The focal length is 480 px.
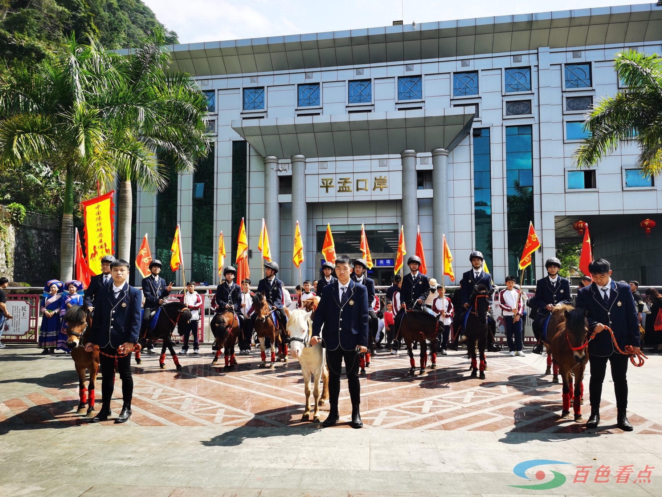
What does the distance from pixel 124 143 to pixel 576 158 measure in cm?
2224

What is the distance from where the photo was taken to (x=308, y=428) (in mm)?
6070

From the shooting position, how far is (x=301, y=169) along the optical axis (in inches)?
1093

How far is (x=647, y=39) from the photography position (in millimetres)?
26781

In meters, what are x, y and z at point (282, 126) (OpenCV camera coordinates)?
(-2.72, -6.80, 26.50)

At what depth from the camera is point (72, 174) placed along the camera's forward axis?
50.0ft

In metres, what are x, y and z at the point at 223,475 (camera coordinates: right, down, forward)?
(-1.01, 2.14, 4.48)

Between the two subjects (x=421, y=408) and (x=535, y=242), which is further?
(x=535, y=242)

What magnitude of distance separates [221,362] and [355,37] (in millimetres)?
22275

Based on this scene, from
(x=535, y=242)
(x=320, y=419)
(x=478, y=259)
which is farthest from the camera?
(x=535, y=242)

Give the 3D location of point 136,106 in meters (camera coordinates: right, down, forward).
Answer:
(-6.53, -4.75, 16.00)

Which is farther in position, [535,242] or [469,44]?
[469,44]

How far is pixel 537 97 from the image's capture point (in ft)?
87.9

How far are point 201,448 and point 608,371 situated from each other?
8772 millimetres

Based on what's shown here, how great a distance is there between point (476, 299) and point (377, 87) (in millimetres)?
21729

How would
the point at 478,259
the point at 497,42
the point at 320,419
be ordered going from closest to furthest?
the point at 320,419
the point at 478,259
the point at 497,42

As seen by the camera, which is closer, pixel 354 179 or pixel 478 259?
pixel 478 259

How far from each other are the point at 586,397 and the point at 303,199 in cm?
2132

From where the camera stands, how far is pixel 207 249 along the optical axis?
1137 inches

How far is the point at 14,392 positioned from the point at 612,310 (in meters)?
9.38

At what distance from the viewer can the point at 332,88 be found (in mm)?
28578

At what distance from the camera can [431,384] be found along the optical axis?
8852mm

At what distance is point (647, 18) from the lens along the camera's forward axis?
26.0 m
